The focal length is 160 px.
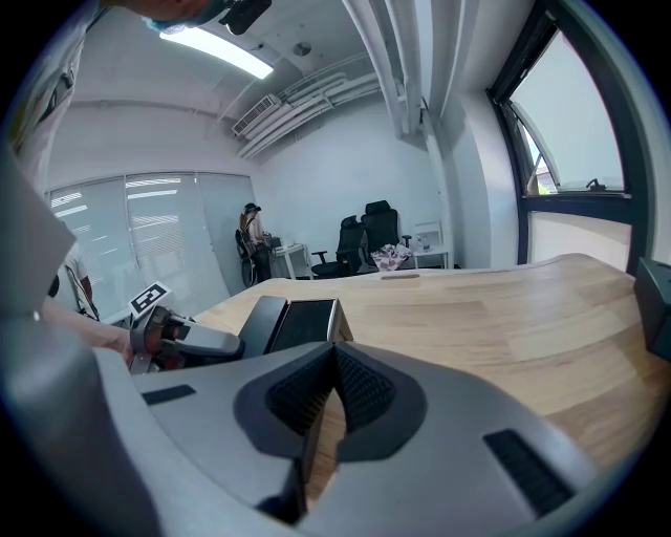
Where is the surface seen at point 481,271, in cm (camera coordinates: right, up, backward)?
(40.6, -1.8, -34.8)

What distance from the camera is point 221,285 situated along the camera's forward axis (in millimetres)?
2272

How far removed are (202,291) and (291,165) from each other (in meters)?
2.63

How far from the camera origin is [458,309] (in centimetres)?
24.8

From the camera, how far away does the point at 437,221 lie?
6.253ft

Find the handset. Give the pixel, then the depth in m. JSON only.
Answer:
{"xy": [258, 321], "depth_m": 0.189}

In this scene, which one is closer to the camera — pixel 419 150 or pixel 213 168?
pixel 419 150

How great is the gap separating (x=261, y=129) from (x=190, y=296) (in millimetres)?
2901

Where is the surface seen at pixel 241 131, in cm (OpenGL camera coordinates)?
(-155.9, 221.5, -194.3)

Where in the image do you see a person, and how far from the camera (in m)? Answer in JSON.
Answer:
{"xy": [252, 240], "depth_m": 2.123}

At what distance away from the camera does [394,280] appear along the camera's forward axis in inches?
17.63

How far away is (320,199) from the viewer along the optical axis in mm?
2590

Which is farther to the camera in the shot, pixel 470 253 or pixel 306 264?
pixel 306 264

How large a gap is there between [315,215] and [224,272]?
1829 millimetres

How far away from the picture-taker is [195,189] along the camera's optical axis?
188.7cm

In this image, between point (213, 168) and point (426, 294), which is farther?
point (213, 168)

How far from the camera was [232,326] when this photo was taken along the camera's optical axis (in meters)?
0.39

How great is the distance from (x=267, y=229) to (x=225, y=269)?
1.28m

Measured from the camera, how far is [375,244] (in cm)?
221.3
